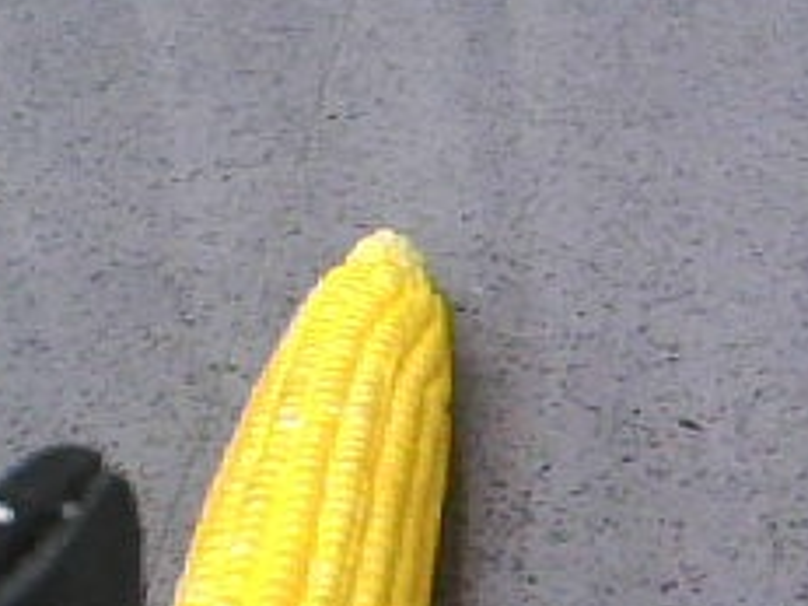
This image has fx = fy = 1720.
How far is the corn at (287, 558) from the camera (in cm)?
34.7
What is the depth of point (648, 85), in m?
0.572
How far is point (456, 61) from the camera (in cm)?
59.4
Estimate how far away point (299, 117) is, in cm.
56.7
